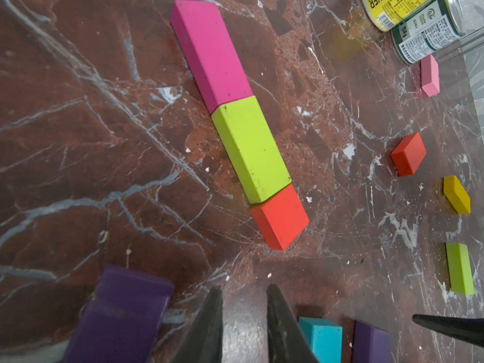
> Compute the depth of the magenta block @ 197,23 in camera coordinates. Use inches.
4.7
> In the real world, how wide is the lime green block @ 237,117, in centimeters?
3.2
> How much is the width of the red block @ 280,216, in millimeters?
32
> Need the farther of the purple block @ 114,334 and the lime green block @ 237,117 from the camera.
lime green block
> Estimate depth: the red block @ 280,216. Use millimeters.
128
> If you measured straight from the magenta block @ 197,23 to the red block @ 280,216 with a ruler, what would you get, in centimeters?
11.9
